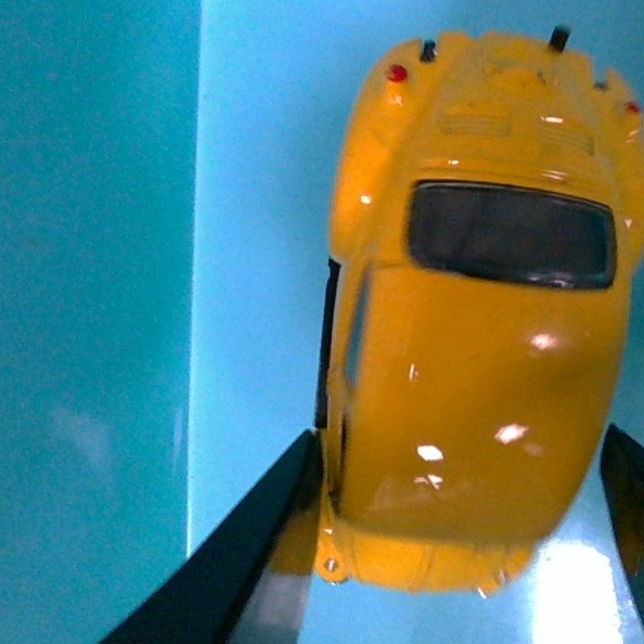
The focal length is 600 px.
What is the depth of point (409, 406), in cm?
8.1
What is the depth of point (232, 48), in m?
0.161
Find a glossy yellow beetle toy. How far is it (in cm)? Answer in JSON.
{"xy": [481, 317], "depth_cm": 7.7}
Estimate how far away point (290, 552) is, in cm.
7.7
